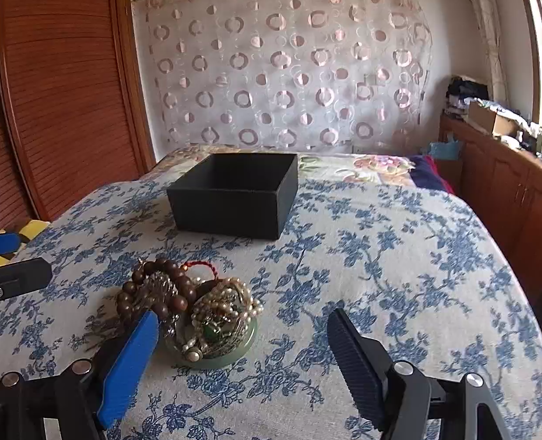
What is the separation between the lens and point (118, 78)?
42.89 inches

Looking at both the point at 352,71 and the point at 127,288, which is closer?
the point at 127,288

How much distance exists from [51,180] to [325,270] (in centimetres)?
104.3

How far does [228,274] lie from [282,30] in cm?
207.2

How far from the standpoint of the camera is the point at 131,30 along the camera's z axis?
5.471ft

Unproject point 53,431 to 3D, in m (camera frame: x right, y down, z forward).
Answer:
(-0.147, 0.145, 0.095)

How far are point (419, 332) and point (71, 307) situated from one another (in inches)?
12.42

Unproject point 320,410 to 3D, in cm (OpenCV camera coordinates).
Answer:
(3.3, 11.4, 13.2)

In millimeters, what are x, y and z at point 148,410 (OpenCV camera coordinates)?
(-76, 122, 129)

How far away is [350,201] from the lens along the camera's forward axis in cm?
35.6

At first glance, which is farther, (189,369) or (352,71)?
(352,71)

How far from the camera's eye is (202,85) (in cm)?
198.5

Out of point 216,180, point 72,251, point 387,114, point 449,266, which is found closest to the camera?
point 449,266

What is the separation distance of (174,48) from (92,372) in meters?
2.415

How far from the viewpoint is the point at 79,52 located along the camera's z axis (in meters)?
0.791

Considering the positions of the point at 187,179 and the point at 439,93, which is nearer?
the point at 187,179

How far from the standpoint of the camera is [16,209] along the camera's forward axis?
62.9 centimetres

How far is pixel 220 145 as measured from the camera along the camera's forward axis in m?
2.238

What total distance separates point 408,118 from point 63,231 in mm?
2215

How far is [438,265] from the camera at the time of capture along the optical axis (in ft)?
0.778

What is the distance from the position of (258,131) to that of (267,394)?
2159 millimetres

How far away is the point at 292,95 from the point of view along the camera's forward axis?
1948mm

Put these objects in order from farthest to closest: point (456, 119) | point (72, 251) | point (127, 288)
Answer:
point (456, 119)
point (72, 251)
point (127, 288)
